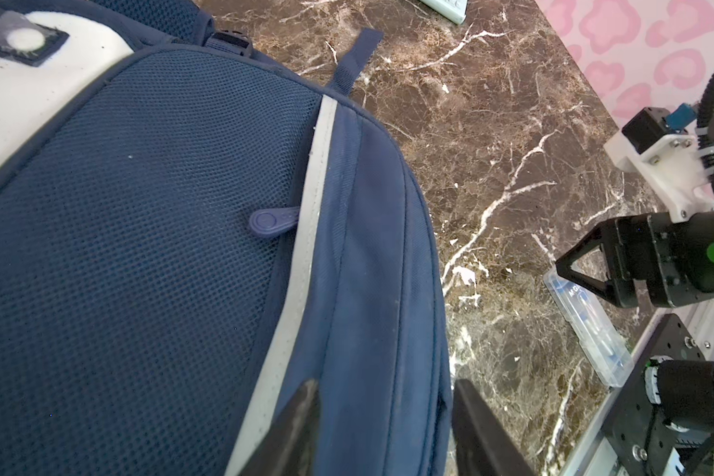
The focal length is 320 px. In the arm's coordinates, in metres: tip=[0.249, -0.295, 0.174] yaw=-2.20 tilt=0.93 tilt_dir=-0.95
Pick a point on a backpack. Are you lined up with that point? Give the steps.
Backpack: at (186, 254)
Where the gripper would land if lowered straight down: (333, 381)
Gap right in the picture ≈ -0.069 m
Gap up in the picture ≈ 0.049 m
Picture right, in the arm's axes = (cos(yaw), sin(yaw)) = (cos(-2.20), sin(-2.20)) = (-0.589, -0.808)
Picture up, in the arm's axes = (-sin(yaw), cos(yaw)) = (0.808, -0.589)
Move = gap right · picture right + gap up · picture up = -0.069 · (-0.589, -0.808) + 0.049 · (0.808, -0.589) = (0.080, 0.027) m
Goal = tip + move = (0.249, -0.295) + (0.080, 0.027) = (0.329, -0.268) m
Distance to move = √(0.080² + 0.027²) = 0.084 m
Lined up (within 0.02 m)? 0.084 ≥ 0.02, so no
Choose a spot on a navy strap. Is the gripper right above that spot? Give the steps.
Navy strap: at (353, 61)
Where the gripper would land if lowered straight down: (333, 381)
Gap right in the picture ≈ 0.026 m
Gap up in the picture ≈ 0.274 m
Picture right, in the arm's axes = (cos(yaw), sin(yaw)) = (cos(-2.20), sin(-2.20)) = (-0.589, -0.808)
Picture up, in the arm's axes = (-sin(yaw), cos(yaw)) = (0.808, -0.589)
Move = gap right · picture right + gap up · picture up = 0.026 · (-0.589, -0.808) + 0.274 · (0.808, -0.589) = (0.206, -0.182) m
Goal = tip + move = (0.249, -0.295) + (0.206, -0.182) = (0.455, -0.477) m
Distance to move = √(0.206² + (-0.182)²) = 0.275 m
Lined up (within 0.02 m)? 0.275 ≥ 0.02, so no
